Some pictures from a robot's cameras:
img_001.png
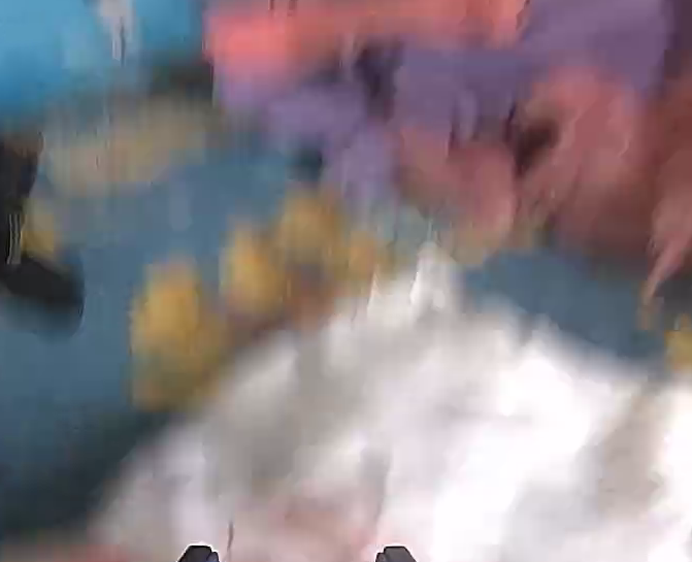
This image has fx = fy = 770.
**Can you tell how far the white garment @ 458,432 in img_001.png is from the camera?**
Approximately 21.3 centimetres.

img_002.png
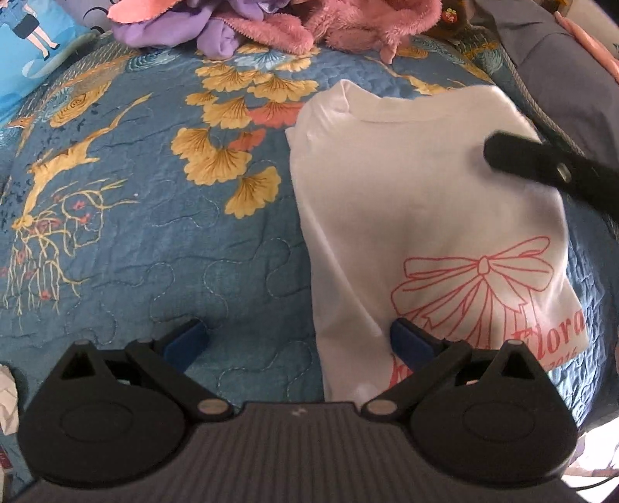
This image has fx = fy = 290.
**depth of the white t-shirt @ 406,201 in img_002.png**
It's 13.8 centimetres away.

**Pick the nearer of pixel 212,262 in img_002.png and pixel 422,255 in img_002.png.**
I'd say pixel 422,255 in img_002.png.

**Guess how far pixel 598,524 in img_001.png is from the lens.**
Close to 19.4 centimetres.

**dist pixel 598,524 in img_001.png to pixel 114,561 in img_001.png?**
12.9 centimetres

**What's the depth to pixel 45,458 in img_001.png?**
Maybe 25.1 centimetres.

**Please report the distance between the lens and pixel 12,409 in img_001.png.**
Roughly 27.3 centimetres.

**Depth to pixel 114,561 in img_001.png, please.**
About 17.5 centimetres from the camera.

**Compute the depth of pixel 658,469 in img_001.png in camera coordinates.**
Depth: 21.4 centimetres.

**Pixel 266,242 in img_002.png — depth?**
It's 17.2 centimetres away.

